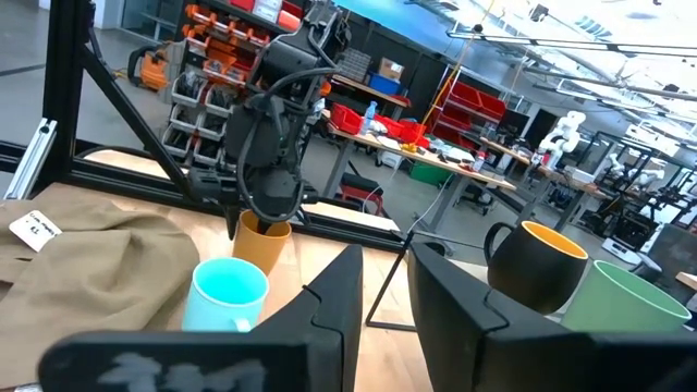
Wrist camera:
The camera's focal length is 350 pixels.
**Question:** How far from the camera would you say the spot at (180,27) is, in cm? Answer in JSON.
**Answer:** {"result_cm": 220.3}

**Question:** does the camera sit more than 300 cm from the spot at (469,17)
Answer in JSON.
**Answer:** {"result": true}

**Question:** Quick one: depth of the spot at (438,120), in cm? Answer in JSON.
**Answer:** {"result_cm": 463.7}

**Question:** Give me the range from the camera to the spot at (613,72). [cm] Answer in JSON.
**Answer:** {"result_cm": 477.0}

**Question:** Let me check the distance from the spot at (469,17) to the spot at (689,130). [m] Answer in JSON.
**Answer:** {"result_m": 3.315}

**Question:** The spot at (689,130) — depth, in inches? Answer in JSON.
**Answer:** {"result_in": 183.2}

